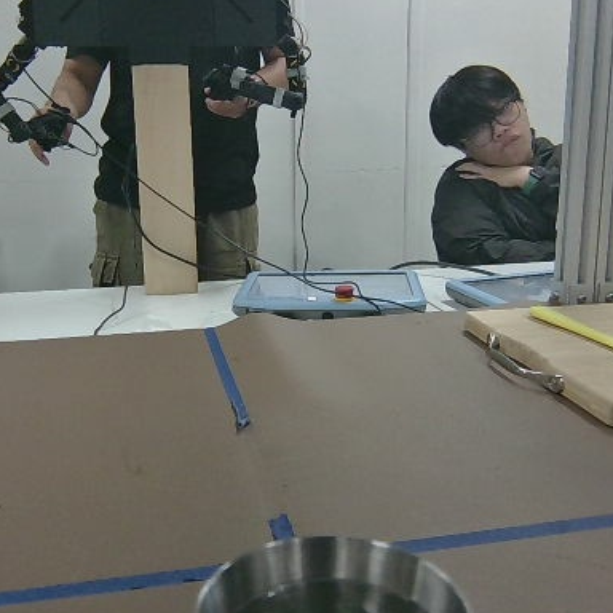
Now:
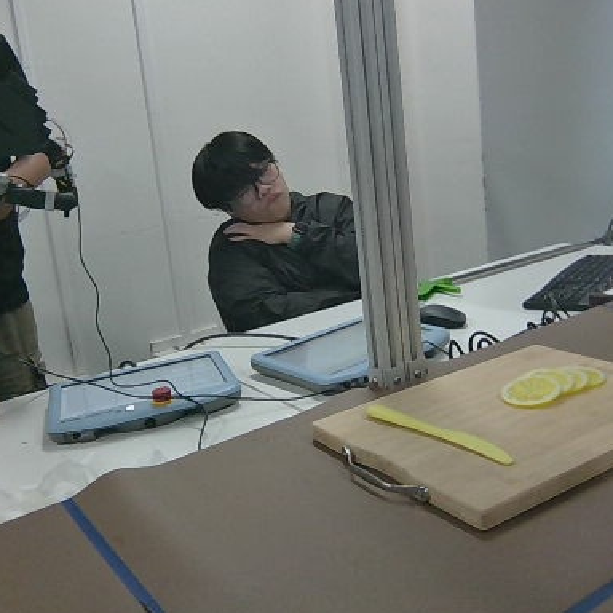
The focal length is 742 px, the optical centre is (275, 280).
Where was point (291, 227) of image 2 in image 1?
[528, 171]
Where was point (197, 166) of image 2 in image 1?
[436, 100]
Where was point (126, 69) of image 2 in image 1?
[395, 4]
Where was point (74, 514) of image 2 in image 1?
[209, 337]
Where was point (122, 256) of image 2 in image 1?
[358, 191]
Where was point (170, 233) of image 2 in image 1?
[410, 177]
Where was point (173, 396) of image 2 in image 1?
[354, 295]
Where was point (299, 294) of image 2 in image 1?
[523, 242]
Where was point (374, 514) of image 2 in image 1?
[495, 392]
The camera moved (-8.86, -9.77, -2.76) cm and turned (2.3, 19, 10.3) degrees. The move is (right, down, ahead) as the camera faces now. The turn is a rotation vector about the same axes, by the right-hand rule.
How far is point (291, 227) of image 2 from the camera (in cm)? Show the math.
Same point in image 1: (528, 171)
Lens distortion: small
With the camera's turn undone = (528, 171) rotated by (-2.3, -19, -10.3) degrees = (254, 186)
Parallax in y = 186 - 227 = -41 px
Pixels from centre = 186 - 280 = -94 px
Depth = (focal length · move down - pixels from centre · move ahead) / parallax = (742 · (-9.77) - (-94) · (-2.76)) / (-41) = (-7249.34 - 259.44) / (-41) = -7508.78 / (-41) = 183.1 cm
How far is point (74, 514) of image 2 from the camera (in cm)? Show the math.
Same point in image 1: (209, 337)
Lens distortion: small
With the camera's turn undone = (209, 337) rotated by (-2.3, -19, -10.3) degrees = (-40, 409)
Parallax in x = -40 - 74 = -114 px
Pixels from centre = -40 - 275 = -315 px
Depth = (focal length · move right - pixels from centre · move ahead) / parallax = (742 · (-8.86) - (-315) · (-2.76)) / (-114) = (-6574.12 - 869.4) / (-114) = -7443.52 / (-114) = 65.3 cm
